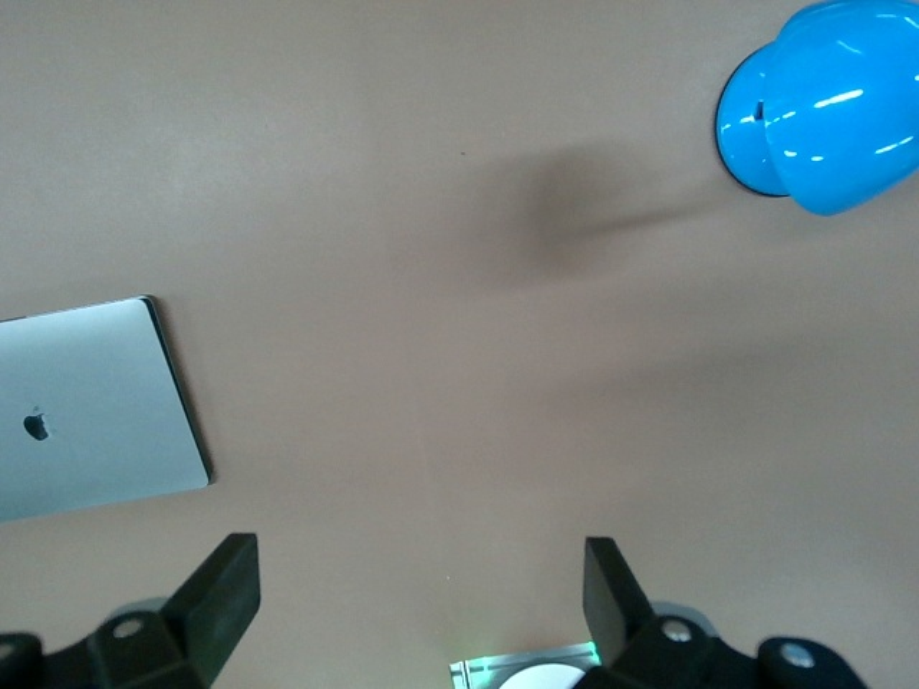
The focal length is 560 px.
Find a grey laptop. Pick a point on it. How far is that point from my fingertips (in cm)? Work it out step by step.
Where the fingertips would meet: pixel (426, 549), depth ≈ 16.4 cm
Grey laptop: pixel (96, 431), depth ≈ 57.7 cm
Forward = object depth − fingertip depth = 57.7 − 16.4 = 41.3 cm
Right of the fingertips ≈ -37.3 cm
Down from the fingertips ≈ 2.9 cm
Total distance = √(forward² + right² + down²) = √(41.3² + (-37.3)² + 2.9²) = 55.7 cm
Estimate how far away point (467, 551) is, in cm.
63.5
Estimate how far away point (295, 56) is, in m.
0.503
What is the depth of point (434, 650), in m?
0.668
